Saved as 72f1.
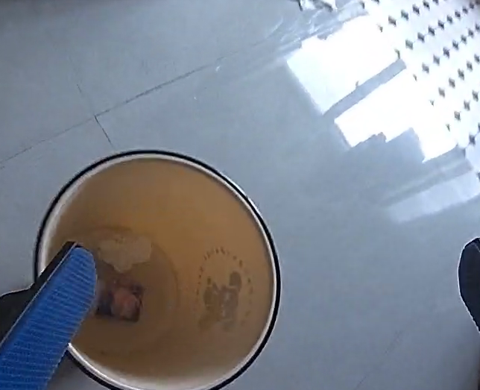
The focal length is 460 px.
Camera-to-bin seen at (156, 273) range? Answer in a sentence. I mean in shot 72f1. The distance from the camera to the bin seen at (156, 273) is 63.1 centimetres.
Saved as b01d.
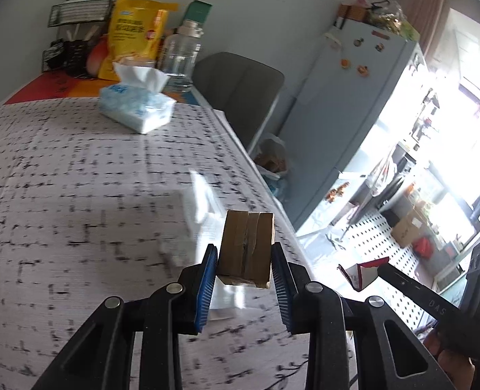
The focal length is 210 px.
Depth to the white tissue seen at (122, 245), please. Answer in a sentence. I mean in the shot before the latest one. Looking through the camera, the white tissue seen at (122, 245) is about 62.3 centimetres away.
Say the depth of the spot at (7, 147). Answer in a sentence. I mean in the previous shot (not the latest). The distance from the camera to the spot at (7, 147) is 76.7 centimetres.
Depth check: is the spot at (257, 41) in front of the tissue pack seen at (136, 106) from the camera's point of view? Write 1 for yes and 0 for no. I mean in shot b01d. 0
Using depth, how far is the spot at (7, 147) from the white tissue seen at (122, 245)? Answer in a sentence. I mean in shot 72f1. distance from the spot at (7, 147) to the white tissue seen at (122, 245) is roughly 33.6 centimetres
